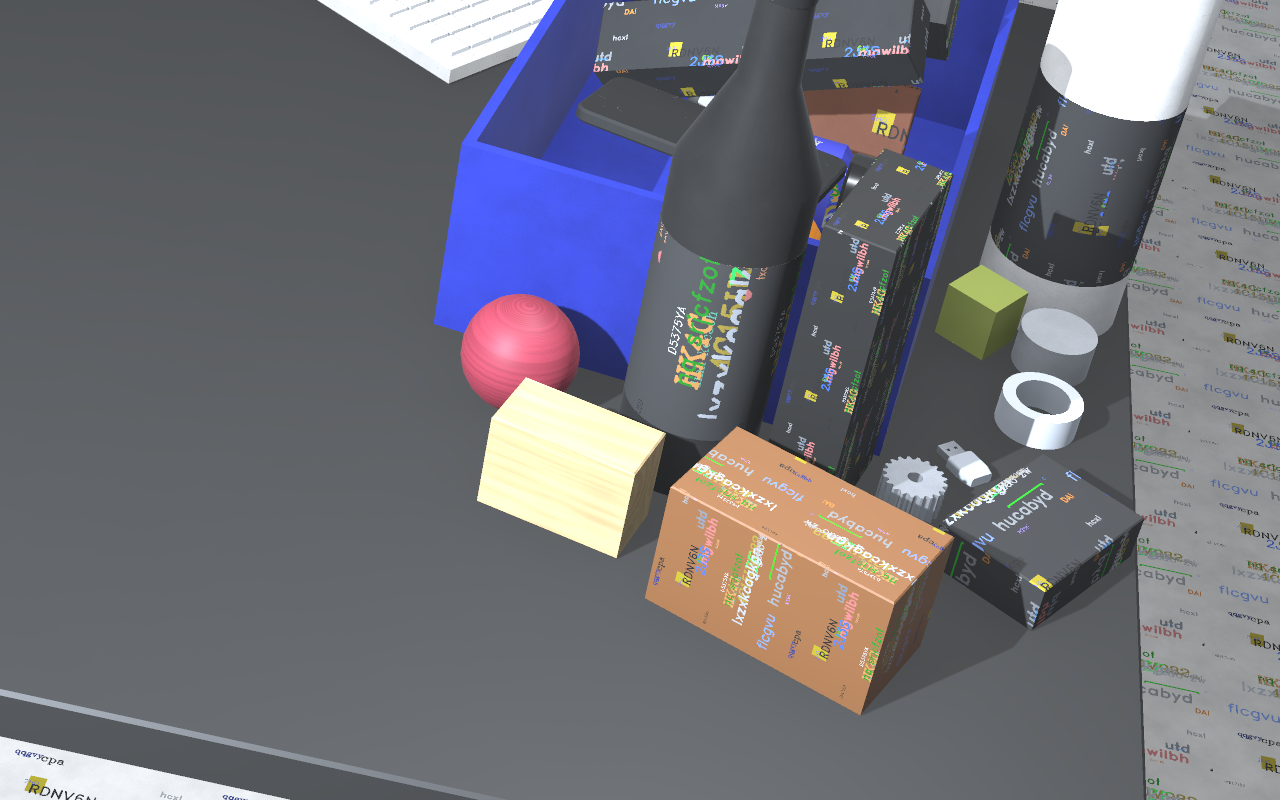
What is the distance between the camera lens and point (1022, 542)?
1379mm

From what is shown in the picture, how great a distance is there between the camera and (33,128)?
5.177 ft

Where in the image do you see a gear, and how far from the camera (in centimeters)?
(913,487), 141.5 centimeters

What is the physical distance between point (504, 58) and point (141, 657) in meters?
0.615

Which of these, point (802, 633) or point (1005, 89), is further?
point (1005, 89)

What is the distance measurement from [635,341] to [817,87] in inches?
9.97

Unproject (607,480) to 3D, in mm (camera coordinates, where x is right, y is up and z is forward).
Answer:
(-16, -40, 1331)

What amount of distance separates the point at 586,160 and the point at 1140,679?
0.506m

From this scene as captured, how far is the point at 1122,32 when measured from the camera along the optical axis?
4.805ft

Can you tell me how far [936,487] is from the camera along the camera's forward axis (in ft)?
4.654

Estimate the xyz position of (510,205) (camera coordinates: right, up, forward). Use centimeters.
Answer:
(-7.0, 10.5, 143.4)

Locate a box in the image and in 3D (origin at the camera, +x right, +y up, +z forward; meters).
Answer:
(716,33), at (0.045, 0.215, 1.556)

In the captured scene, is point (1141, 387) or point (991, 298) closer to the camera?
point (991, 298)

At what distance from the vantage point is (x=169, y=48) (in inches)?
66.01

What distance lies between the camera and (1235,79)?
358.7cm

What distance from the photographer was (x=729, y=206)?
129.6cm

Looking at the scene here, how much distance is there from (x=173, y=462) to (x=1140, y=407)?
1.759 metres

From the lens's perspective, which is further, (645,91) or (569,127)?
(569,127)

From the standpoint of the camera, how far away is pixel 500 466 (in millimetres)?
1354
